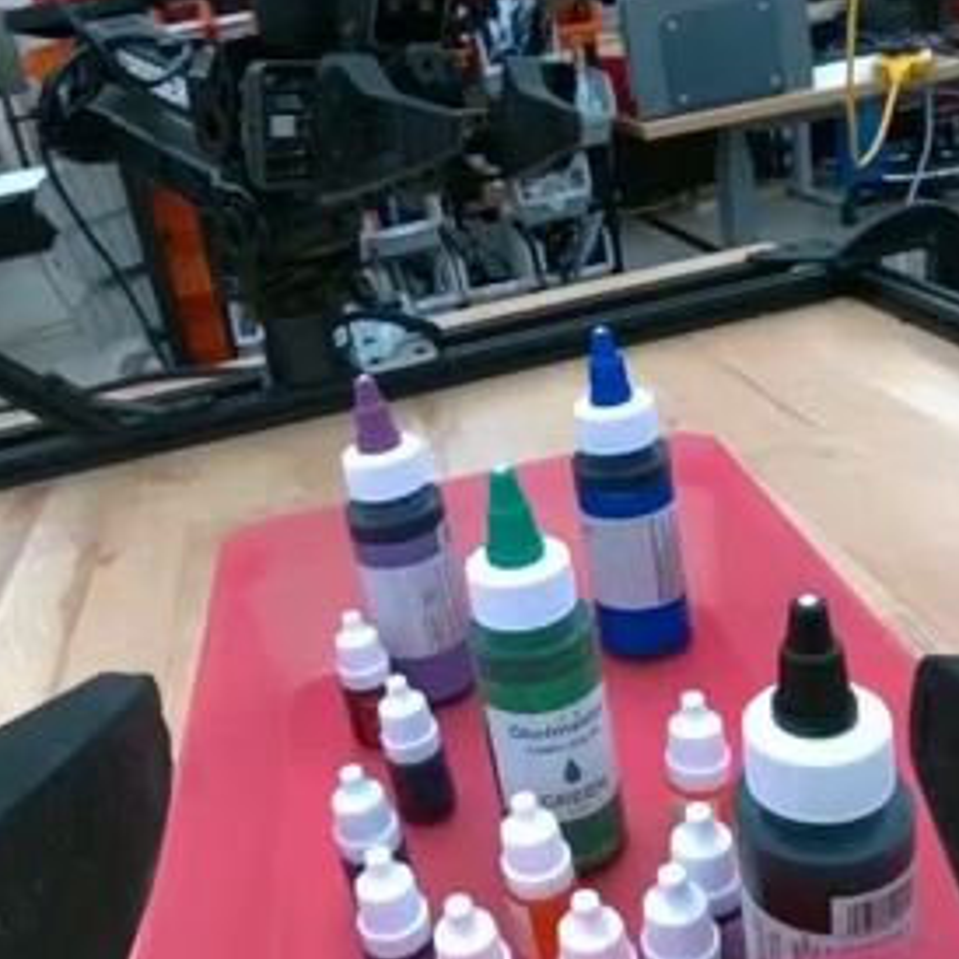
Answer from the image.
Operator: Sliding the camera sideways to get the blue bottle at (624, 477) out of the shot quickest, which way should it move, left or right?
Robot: left
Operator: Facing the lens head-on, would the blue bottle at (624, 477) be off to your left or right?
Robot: left
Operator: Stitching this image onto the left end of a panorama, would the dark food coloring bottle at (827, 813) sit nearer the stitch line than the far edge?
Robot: yes
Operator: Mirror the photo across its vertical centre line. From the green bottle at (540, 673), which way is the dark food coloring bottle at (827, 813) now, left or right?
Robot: left
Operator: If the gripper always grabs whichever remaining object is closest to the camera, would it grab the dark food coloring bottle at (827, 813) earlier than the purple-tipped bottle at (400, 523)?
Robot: yes
